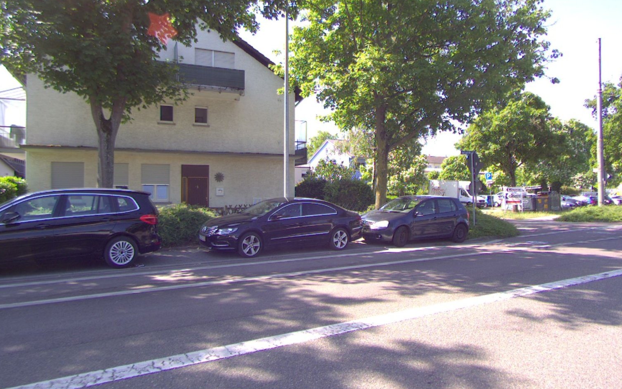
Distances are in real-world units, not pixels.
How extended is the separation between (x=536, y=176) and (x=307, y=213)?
6502 centimetres

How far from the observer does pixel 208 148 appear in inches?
771

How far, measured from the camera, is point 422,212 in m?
13.0

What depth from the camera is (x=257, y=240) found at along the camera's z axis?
1012cm

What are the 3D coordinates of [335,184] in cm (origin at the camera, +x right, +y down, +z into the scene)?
(112, -44, 1962)

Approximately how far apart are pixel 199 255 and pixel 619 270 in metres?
8.46

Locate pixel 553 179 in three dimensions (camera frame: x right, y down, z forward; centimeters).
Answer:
(3938, -229, 6818)

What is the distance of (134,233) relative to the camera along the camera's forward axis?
28.6 feet

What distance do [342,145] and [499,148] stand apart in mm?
14905

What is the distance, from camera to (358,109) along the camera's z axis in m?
18.0

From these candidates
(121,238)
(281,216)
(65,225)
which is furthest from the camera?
(281,216)

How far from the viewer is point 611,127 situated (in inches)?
1024

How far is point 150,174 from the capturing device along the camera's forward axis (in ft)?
61.0

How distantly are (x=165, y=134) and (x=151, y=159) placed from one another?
1.26 metres

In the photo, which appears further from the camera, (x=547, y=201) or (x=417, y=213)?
(x=547, y=201)

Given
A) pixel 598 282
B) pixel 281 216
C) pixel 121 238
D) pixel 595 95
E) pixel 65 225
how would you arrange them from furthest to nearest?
pixel 595 95
pixel 281 216
pixel 121 238
pixel 65 225
pixel 598 282

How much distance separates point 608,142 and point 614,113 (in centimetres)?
229

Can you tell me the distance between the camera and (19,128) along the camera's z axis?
691 inches

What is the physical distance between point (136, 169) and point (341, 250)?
460 inches

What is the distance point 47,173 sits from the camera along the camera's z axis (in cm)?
1679

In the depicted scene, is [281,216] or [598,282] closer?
[598,282]

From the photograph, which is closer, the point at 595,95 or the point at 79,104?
the point at 79,104

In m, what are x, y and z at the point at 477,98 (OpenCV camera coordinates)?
(5.88, -3.29, 14.67)
